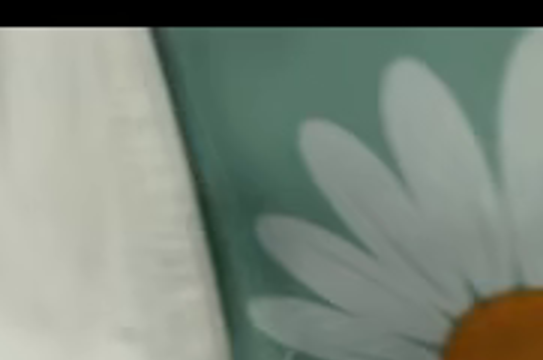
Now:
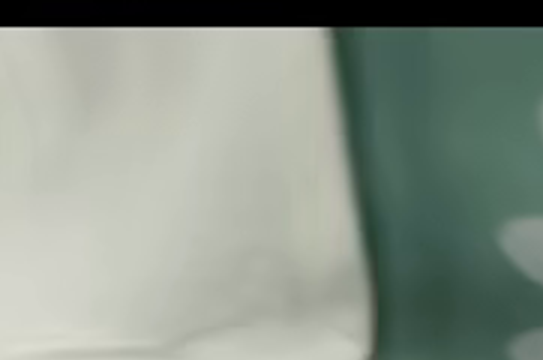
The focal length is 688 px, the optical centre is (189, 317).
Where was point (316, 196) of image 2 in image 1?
[100, 282]
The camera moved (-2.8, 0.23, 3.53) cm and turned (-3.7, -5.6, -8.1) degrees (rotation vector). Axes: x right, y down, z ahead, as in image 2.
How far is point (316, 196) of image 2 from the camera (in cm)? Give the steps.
Same point in image 1: (100, 282)
Lens distortion: small
With the camera's turn undone = (100, 282) rotated by (3.7, 5.6, 8.1) degrees = (176, 230)
Shift in x = 176 - 316 = -140 px
Pixels from centre = 176 - 189 = -13 px
Depth = (focal length * move right - pixels from centre * move ahead) / shift = (688 * (-2.8) - (-13) * 3.53) / (-140) = (-1926.4 - (-45.89)) / (-140) = -1880.51 / (-140) = 13.4 cm
